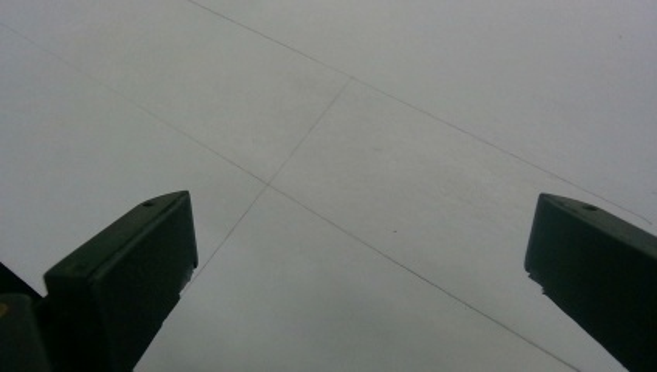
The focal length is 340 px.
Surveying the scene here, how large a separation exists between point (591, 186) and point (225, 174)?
0.210 metres

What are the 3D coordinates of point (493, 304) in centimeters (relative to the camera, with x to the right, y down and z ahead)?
(8.2, 5.9, 16.6)

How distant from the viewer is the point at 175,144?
0.664 feet

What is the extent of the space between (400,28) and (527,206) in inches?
5.89

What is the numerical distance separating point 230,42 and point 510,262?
0.225 metres

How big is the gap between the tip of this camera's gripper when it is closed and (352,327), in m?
0.079

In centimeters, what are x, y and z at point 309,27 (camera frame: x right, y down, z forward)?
(-1.4, -11.5, 24.3)

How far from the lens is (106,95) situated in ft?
0.714

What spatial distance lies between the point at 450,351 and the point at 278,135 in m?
0.147

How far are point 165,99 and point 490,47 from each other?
8.83 inches

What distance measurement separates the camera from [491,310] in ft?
0.540

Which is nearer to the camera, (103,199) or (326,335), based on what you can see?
(326,335)

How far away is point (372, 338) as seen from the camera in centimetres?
15.9

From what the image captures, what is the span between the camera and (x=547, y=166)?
0.645ft

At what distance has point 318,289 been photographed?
16.9cm

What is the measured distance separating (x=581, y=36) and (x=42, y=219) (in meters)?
0.365

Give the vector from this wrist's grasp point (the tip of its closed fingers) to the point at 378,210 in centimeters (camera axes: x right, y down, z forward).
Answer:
(1.9, 0.7, 7.4)

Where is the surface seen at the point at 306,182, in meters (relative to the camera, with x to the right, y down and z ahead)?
(-0.012, -0.002, 0.193)

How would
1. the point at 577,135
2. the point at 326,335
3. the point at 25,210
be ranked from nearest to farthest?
1. the point at 326,335
2. the point at 25,210
3. the point at 577,135

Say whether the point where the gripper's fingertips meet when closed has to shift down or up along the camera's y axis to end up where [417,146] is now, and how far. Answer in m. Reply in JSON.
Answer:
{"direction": "up", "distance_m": 0.030}

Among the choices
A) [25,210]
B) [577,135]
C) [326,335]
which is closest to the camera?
[326,335]

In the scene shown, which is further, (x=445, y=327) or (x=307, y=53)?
(x=307, y=53)

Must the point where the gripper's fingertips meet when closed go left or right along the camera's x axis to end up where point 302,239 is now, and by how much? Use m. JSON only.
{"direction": "left", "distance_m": 0.022}

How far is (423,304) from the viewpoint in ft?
0.544

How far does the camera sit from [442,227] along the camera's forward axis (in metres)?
0.182

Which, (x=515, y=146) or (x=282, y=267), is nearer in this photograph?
(x=282, y=267)

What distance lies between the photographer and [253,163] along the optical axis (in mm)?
197
